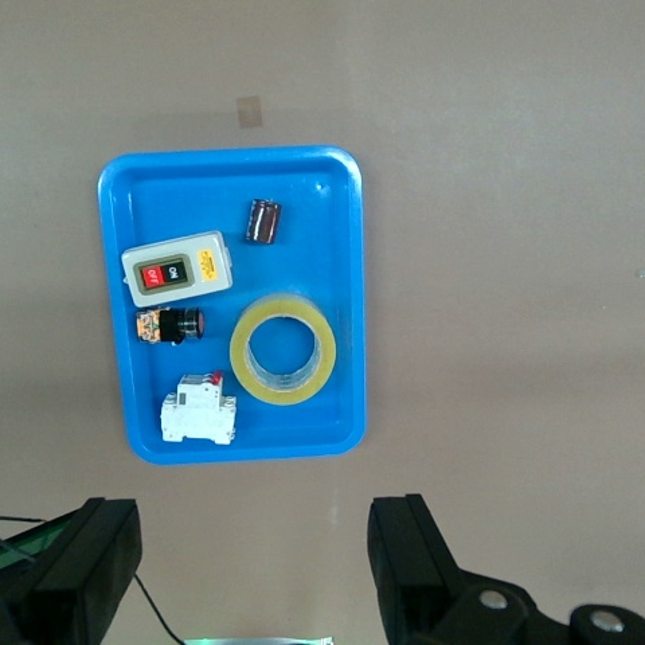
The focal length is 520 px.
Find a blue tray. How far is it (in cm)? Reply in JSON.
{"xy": [156, 195], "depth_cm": 54.2}
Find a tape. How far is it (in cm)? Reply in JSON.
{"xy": [293, 389], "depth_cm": 54.9}
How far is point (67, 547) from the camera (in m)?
0.128
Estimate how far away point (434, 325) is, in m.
0.587
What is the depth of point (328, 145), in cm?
51.3
